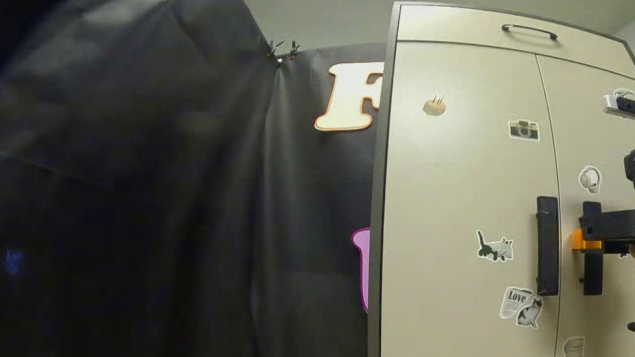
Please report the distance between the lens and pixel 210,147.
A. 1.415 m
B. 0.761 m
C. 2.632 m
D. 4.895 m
B

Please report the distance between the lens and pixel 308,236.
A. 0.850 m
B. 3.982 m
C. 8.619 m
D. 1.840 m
A

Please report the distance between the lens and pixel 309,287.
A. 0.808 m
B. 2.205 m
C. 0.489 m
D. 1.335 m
A

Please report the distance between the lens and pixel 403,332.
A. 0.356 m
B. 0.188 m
A

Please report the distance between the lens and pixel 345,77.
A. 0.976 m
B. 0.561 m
A

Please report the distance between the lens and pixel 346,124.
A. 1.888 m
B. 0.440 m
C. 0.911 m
C

